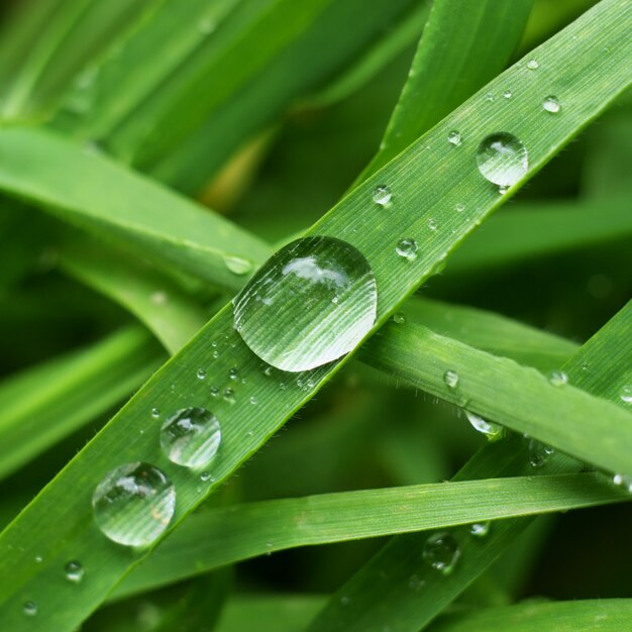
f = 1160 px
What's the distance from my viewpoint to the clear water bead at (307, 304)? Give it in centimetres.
4.7 cm

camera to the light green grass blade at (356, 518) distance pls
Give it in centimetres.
4.6 cm

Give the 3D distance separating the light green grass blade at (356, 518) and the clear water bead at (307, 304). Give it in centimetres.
0.9 cm

